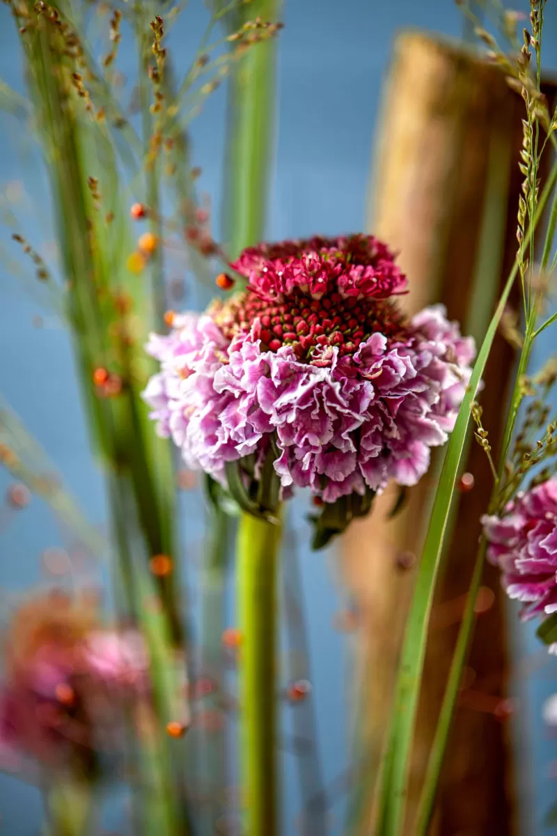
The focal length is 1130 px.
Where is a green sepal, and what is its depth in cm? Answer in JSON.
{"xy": [269, 482], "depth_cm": 21.0}
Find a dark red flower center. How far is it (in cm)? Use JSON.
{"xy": [309, 322], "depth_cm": 20.3}
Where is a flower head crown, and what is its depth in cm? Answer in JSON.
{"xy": [310, 377], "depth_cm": 19.5}
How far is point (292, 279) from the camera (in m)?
0.204
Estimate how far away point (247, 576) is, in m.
0.254
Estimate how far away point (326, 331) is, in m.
0.203
